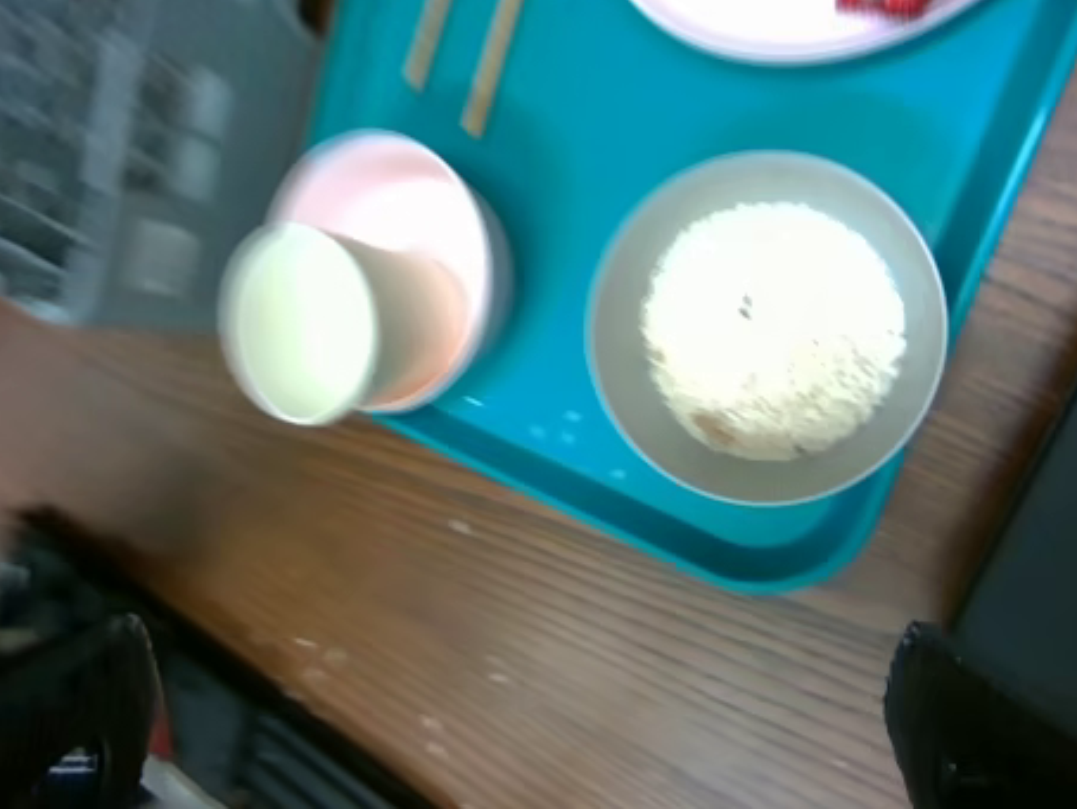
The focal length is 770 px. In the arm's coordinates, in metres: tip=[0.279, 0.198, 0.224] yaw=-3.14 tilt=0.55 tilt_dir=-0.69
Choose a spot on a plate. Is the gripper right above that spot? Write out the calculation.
Plate: at (738, 3)
Going straight down, the gripper lands at: (767, 428)
Gap right in the picture ≈ -0.017 m
Gap up in the picture ≈ 0.161 m
Picture right, in the arm's axes = (cos(yaw), sin(yaw)) = (cos(-3.14), sin(-3.14)) = (-1.000, -0.002)
Picture up, in the arm's axes = (-sin(yaw), cos(yaw)) = (0.002, -1.000)
Move = gap right × picture right + gap up × picture up = -0.017 × (-1.000, -0.002) + 0.161 × (0.002, -1.000) = (0.017, -0.161) m
Goal = tip + move = (0.279, 0.198) + (0.017, -0.161) = (0.296, 0.037) m
Length of the move = √(0.017² + (-0.161)²) = 0.162 m
Lined up (within 0.02 m)? 0.162 ≥ 0.02, so no
